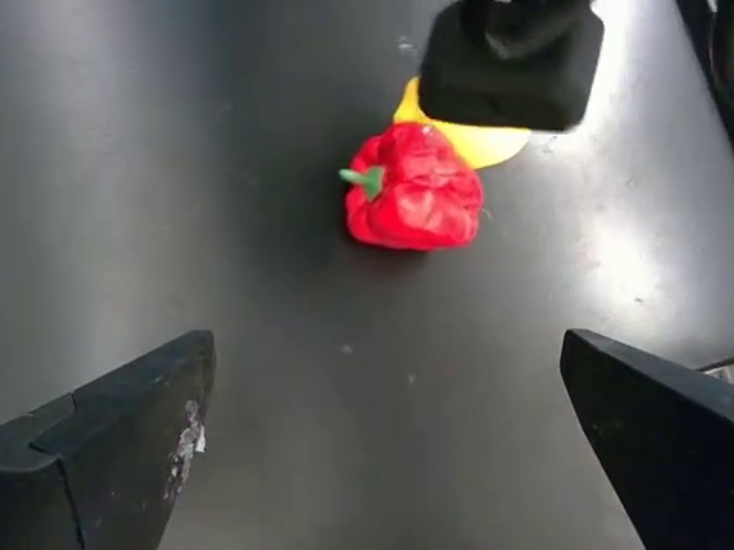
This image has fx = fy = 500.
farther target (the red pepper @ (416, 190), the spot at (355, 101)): spot at (355, 101)
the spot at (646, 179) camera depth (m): 0.418
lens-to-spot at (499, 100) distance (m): 0.186
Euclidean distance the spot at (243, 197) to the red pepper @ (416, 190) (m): 0.101
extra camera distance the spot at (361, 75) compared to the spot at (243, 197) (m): 0.050
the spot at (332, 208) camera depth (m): 0.310
